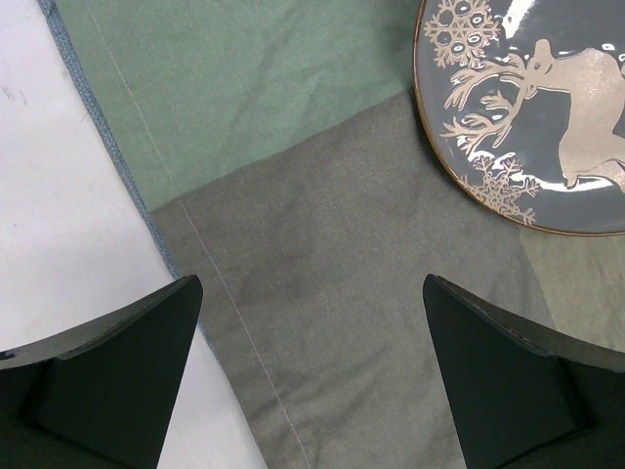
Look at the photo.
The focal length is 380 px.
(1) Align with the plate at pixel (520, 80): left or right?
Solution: right
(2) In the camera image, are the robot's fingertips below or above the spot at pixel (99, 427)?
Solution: above
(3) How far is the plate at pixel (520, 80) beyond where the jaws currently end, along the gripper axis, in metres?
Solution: ~0.144m
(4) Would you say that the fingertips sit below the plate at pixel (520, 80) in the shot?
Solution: yes
